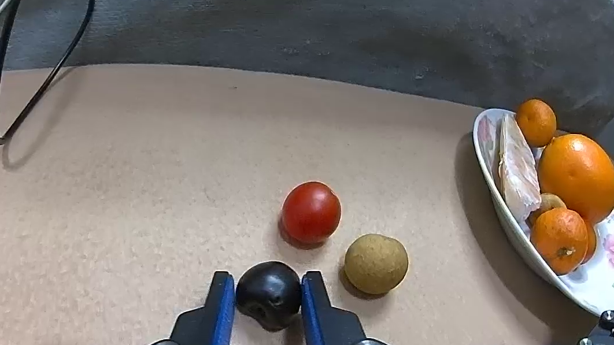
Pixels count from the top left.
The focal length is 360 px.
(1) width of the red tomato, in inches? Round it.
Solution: 1 inch
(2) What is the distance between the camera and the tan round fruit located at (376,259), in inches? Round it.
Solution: 5 inches
